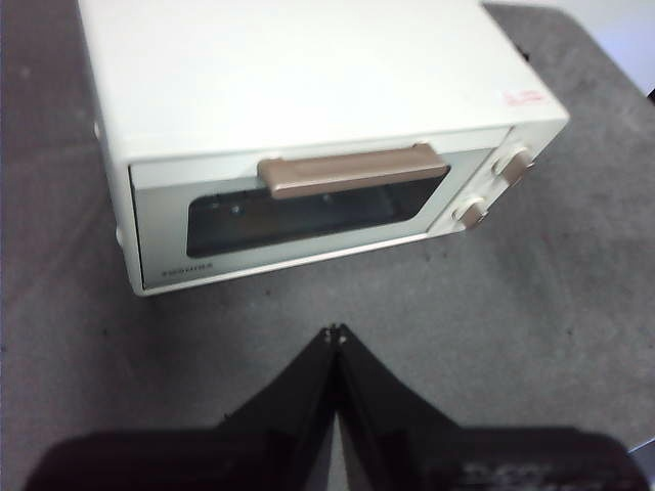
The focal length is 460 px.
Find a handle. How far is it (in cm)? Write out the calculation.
Location: (340, 173)
Edge pixels: (351, 154), (354, 188)
Size in pixels = √((354 − 351)² + (188 − 154)²) = 34 px
Physical size ≈ 2.4 cm
Distance from the camera = focal length × physical size ÷ size in pixels = 460 × 2.4 ÷ 34 = 32.5 cm
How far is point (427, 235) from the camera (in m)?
0.521
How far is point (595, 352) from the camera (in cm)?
53.8
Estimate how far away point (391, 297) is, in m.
0.499
